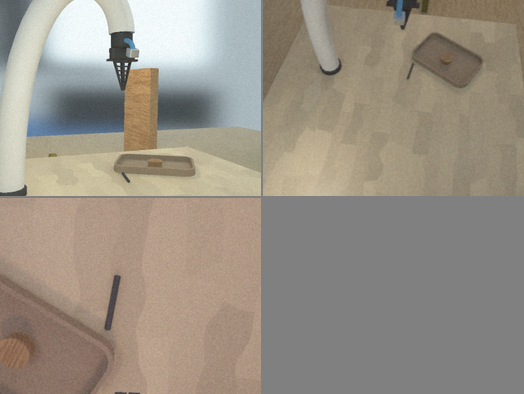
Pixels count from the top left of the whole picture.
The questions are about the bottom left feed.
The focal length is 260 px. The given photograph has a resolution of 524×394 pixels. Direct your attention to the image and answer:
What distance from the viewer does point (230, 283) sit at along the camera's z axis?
370mm

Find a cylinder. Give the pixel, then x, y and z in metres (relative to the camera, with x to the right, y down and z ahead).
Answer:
[15, 349], at (-0.168, 0.079, 0.375)

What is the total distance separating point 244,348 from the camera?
39.4cm

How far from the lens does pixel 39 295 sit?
0.38 m

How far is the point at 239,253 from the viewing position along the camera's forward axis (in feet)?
1.18

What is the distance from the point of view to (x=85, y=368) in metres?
0.41

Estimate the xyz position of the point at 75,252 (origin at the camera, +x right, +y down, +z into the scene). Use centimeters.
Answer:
(-7.7, -6.1, 36.4)

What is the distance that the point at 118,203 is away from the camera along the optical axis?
0.35 meters

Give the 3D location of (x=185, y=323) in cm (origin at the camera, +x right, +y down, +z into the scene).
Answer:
(8.1, 4.1, 38.7)

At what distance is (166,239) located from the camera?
35.7 centimetres

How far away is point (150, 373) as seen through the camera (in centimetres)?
40.9

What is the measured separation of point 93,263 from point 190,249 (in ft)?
0.45
